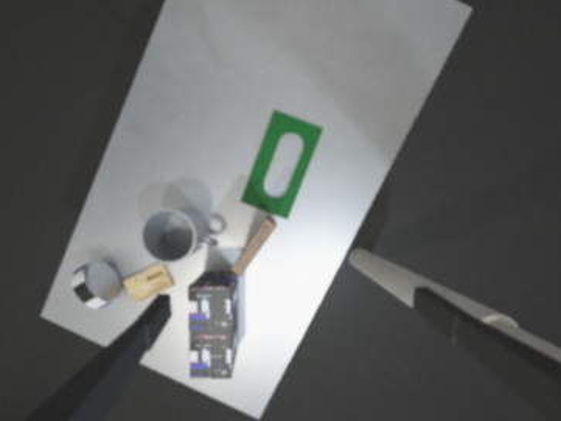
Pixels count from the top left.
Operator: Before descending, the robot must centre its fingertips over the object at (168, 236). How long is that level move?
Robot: 17.3 centimetres.
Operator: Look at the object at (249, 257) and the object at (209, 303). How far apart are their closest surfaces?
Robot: 3.5 centimetres.
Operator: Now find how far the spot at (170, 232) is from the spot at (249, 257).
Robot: 22.1 centimetres.
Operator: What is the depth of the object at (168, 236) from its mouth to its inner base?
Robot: 9.2 centimetres.
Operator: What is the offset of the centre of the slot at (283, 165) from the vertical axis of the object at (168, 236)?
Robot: 22.5 centimetres.
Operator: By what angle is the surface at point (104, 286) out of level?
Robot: 89°.
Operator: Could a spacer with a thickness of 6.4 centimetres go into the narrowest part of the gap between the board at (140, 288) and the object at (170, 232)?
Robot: No.
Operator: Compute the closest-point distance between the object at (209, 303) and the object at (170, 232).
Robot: 4.0 centimetres.
